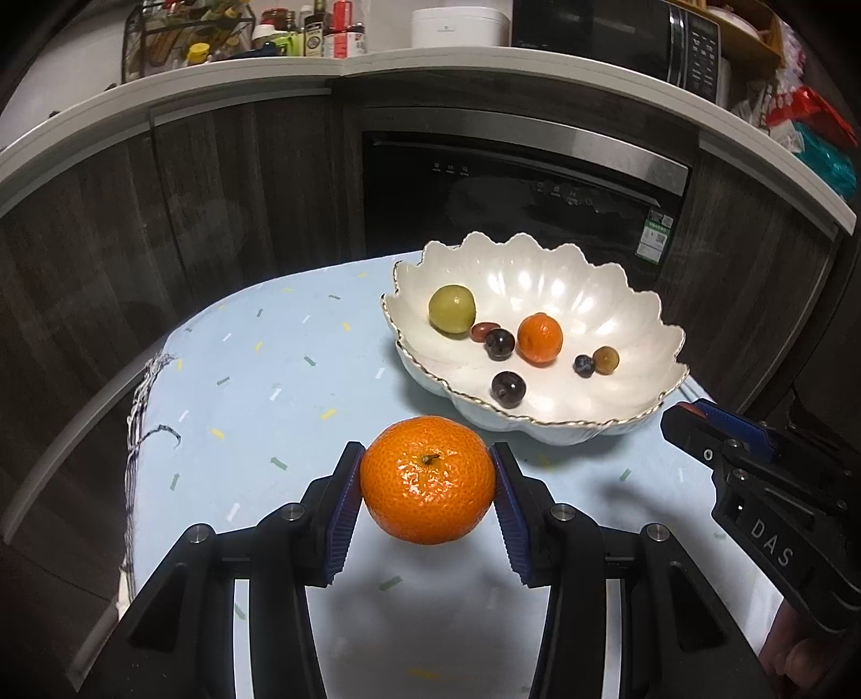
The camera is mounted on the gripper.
If the true camera distance of the green fruit located at (452, 304) were mistakenly recorded as the distance of the mandarin located at (425, 476), would the recorded value for the mandarin located at (425, 476) be too high or too low? Answer: too high
If a ripple spread out evenly in all directions from the camera, which object would it pass first, the mandarin located at (425, 476) or the green fruit located at (452, 304)? Answer: the mandarin
If a level laser beam moves downward across the image from its top, which of the mandarin located at (425, 476) or the green fruit located at (452, 304) does it cross first? Answer: the green fruit
